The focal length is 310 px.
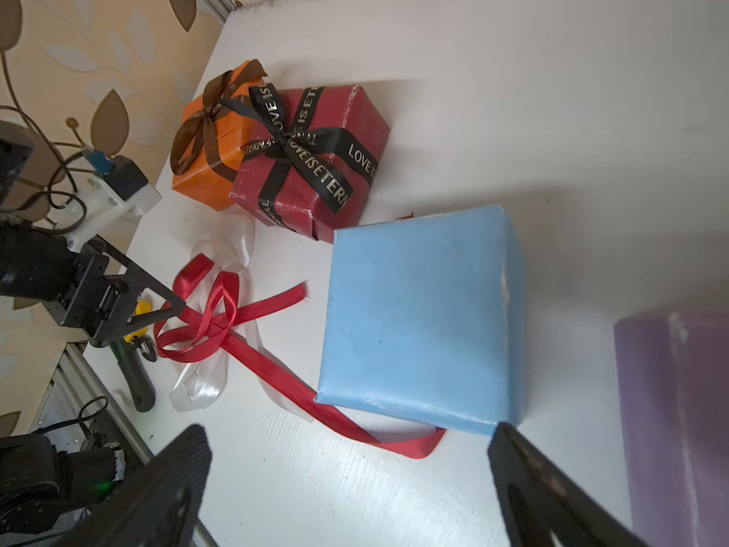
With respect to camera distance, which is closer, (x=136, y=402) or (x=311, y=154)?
(x=311, y=154)

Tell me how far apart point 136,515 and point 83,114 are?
749 millimetres

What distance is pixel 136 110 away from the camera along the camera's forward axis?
600 millimetres

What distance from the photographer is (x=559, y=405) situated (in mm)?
234

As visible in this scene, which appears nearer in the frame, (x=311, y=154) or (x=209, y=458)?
(x=209, y=458)

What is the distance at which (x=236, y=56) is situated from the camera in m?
0.557

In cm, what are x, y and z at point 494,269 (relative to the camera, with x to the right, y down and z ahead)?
(8.2, -0.3, 20.1)

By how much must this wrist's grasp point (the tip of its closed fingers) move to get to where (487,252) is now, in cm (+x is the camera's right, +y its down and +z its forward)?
(8.5, -6.2, 10.9)

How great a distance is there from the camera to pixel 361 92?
303mm

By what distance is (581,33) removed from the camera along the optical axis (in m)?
0.291

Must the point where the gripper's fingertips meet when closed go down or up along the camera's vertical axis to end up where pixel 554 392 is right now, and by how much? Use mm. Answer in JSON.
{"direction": "down", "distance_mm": 32}

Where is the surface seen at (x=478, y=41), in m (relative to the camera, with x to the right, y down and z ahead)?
(0.122, -0.234, 0.336)

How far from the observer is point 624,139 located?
0.257 metres

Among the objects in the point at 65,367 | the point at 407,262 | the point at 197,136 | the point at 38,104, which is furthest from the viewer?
the point at 65,367

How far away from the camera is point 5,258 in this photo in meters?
0.232

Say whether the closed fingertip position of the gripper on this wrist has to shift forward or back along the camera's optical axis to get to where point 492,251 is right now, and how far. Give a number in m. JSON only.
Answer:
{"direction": "forward", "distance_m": 0.107}

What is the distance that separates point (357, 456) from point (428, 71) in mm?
389

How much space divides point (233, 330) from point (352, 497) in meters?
0.230

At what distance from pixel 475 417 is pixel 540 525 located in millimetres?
111

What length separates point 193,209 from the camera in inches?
19.96

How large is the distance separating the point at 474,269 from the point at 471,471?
152 millimetres

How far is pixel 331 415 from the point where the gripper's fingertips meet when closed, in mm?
227

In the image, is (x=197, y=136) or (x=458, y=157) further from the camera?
(x=197, y=136)

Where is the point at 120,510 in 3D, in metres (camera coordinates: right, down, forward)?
(-0.051, 0.046, 0.061)

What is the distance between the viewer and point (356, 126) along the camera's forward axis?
1.008 ft

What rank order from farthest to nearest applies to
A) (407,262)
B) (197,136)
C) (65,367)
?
(65,367) → (197,136) → (407,262)

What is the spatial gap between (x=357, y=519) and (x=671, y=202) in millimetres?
340
